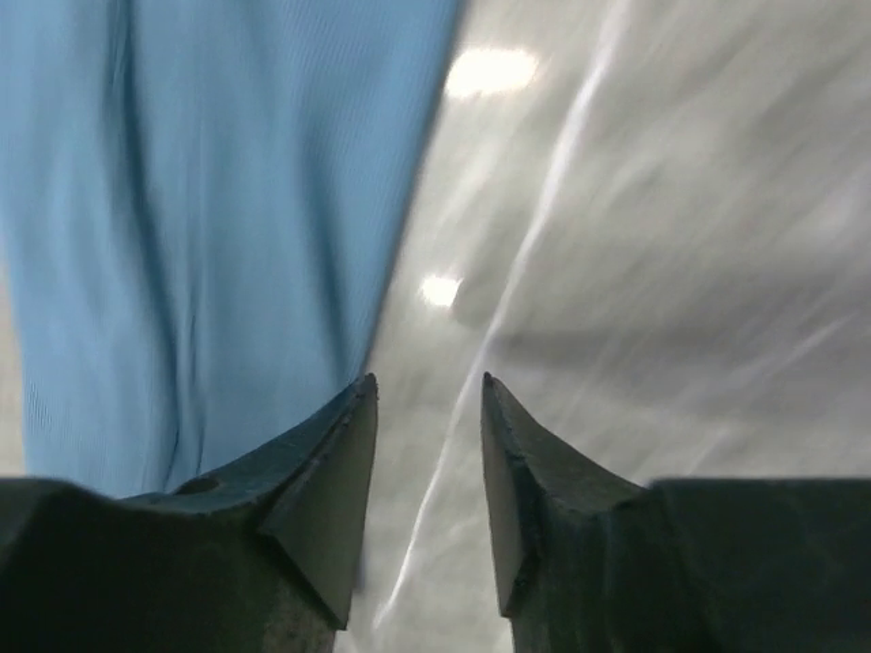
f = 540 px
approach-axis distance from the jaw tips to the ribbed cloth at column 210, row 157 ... 3 inches
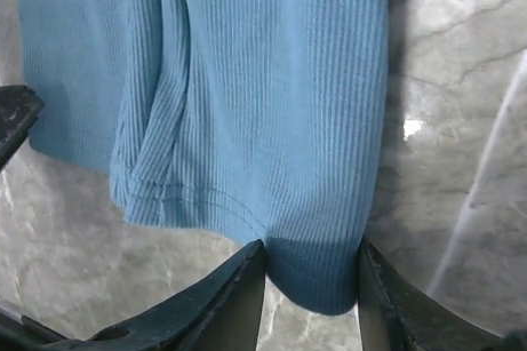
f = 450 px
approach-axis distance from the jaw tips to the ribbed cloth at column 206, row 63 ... 2 inches
